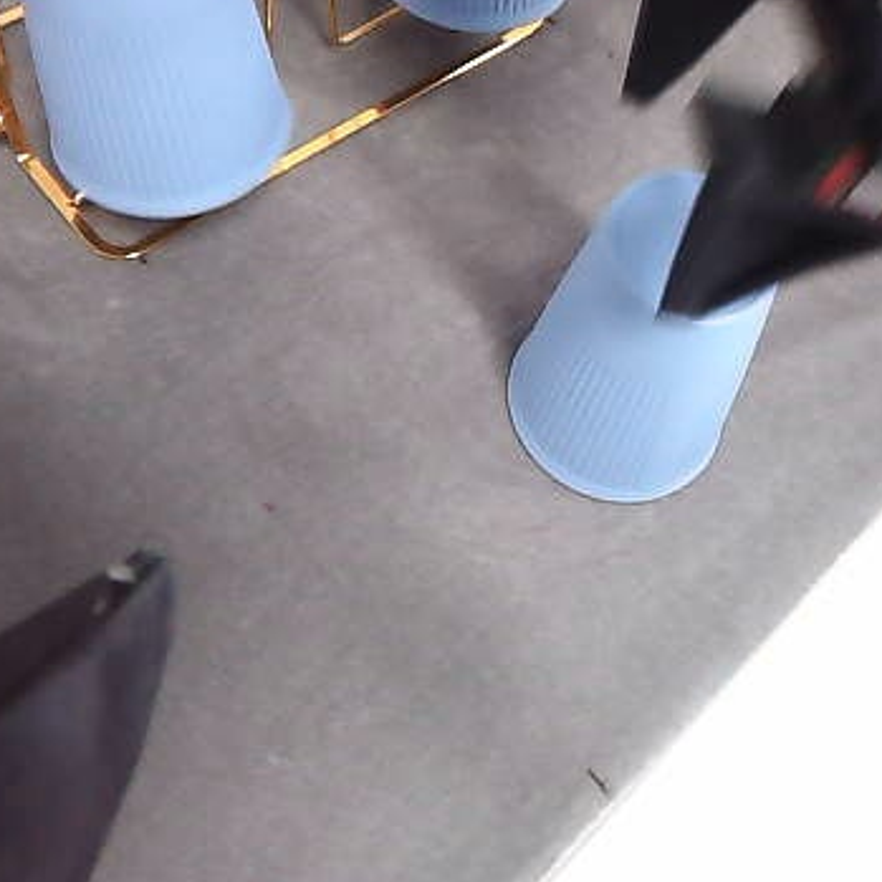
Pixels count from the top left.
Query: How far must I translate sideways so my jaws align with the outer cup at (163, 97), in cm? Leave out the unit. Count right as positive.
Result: -12.0
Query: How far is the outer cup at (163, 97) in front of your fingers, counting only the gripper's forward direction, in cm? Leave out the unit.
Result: 24.8
